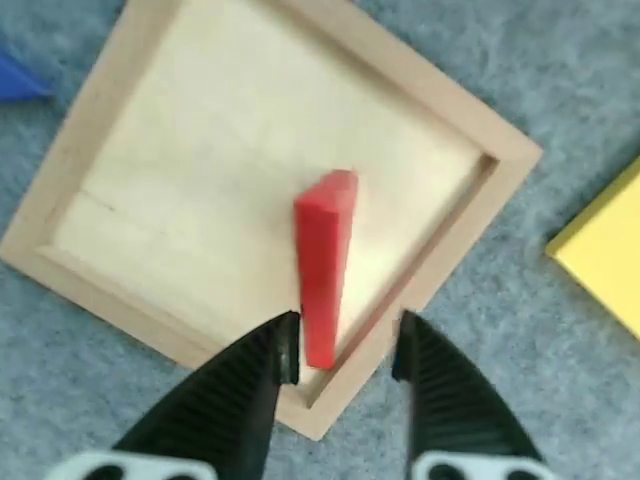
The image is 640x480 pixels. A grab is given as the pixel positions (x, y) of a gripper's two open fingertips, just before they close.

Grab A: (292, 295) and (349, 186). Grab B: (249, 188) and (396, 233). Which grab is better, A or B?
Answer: B

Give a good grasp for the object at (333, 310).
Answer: [[258, 251], [378, 267]]

